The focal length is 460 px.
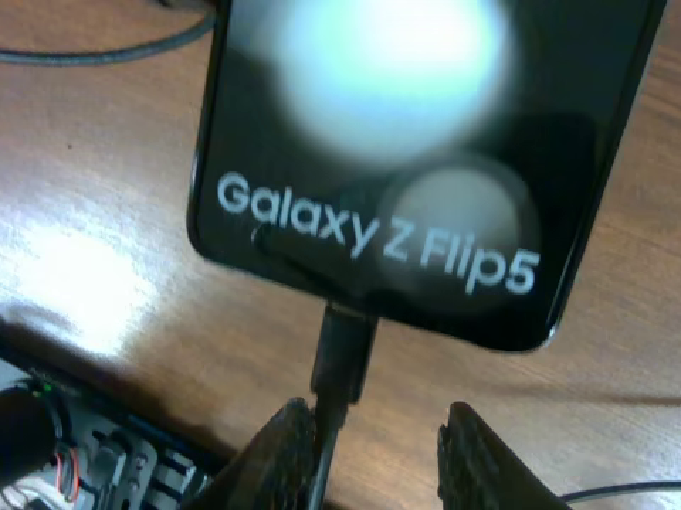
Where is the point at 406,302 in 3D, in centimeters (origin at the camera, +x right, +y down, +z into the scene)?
(1.1, 0.8, 7.8)

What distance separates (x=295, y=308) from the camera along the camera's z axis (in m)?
0.324

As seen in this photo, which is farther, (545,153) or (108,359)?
(108,359)

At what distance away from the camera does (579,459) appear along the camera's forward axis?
0.906ft

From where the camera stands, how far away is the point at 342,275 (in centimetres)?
8.0

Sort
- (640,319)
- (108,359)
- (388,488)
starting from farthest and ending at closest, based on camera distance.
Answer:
1. (108,359)
2. (388,488)
3. (640,319)

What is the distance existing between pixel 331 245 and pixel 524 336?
36mm

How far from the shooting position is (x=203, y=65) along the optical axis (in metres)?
0.334

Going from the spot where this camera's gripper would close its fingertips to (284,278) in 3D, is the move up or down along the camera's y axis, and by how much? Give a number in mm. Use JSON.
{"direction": "up", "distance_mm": 30}

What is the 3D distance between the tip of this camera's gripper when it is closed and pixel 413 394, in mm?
221

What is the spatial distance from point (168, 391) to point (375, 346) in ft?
0.538

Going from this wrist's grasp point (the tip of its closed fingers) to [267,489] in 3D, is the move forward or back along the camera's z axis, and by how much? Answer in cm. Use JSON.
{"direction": "back", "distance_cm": 2.9}

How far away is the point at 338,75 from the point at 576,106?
3.7cm

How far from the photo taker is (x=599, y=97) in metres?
0.064

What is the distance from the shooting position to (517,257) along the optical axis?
7.1cm

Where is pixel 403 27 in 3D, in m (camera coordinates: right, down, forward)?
(0.010, -0.035, 0.070)

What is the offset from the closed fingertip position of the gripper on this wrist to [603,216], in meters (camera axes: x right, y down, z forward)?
(0.151, -0.058, 0.170)

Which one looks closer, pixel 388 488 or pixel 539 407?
pixel 539 407

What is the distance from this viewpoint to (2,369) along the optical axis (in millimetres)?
359

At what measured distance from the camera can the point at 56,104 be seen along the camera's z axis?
370mm

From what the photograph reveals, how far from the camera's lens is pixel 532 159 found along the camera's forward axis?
0.068 m

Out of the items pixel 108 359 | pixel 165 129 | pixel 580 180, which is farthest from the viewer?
pixel 108 359

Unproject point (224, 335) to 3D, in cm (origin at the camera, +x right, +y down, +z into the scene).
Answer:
(-8.2, 5.8, 34.0)

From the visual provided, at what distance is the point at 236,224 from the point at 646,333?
27.5 cm

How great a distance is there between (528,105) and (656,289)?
0.253 meters

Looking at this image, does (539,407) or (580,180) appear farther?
(539,407)

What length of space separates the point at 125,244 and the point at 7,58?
0.176m
